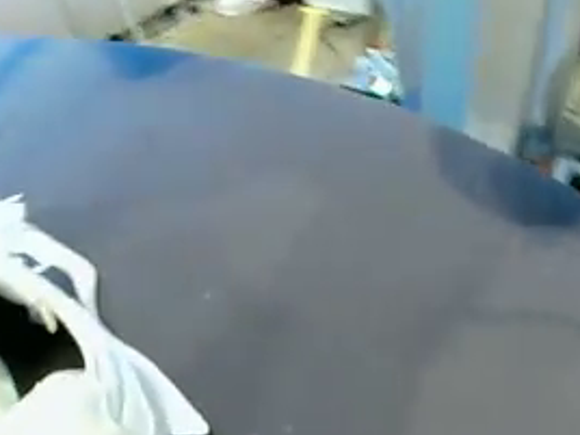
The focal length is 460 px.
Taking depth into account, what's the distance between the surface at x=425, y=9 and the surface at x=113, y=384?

The actual distance between the surface at x=425, y=9 and the surface at x=113, y=384 is close to 0.641m.

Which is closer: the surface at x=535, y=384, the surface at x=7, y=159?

Comparing the surface at x=535, y=384 with the surface at x=7, y=159, the nearer to the camera is the surface at x=535, y=384.

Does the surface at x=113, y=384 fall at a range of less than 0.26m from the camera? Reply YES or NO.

YES.

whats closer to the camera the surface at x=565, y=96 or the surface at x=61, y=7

Of the surface at x=565, y=96 and the surface at x=61, y=7, the shallower in depth is the surface at x=565, y=96.

